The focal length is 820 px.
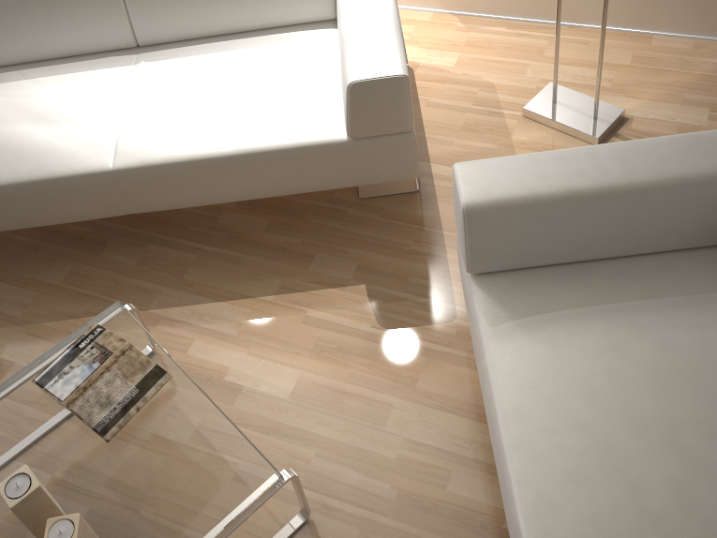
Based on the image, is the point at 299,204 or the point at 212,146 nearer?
the point at 212,146

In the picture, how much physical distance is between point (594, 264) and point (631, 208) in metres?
0.16

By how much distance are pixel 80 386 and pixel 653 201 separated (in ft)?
4.49

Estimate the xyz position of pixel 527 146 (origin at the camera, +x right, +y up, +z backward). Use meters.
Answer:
(0.56, 0.41, -2.74)

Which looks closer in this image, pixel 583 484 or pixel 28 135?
pixel 583 484

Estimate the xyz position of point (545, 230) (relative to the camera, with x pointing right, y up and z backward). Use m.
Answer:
(0.41, 0.09, -1.84)

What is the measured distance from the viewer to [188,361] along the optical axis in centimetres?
234

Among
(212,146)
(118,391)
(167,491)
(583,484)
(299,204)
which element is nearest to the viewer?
(583,484)

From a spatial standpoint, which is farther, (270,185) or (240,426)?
(270,185)

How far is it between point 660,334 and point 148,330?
1.32 meters

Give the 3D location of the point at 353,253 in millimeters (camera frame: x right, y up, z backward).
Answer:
(-15, 49, -2526)

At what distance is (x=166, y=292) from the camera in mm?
2516

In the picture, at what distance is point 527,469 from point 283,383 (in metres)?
0.83

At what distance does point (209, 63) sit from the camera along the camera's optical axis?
8.50 feet

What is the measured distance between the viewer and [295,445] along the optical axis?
2.14 metres

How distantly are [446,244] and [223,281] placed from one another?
69cm

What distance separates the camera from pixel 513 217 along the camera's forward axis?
1.81 meters

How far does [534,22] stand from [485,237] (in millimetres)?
1674

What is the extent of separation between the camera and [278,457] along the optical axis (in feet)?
6.96

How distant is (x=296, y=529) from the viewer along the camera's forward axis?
6.54 feet

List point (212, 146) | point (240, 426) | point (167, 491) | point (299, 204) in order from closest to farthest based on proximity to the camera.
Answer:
point (167, 491) → point (240, 426) → point (212, 146) → point (299, 204)

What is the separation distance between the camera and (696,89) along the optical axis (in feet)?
9.25

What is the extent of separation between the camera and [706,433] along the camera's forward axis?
1.60 metres
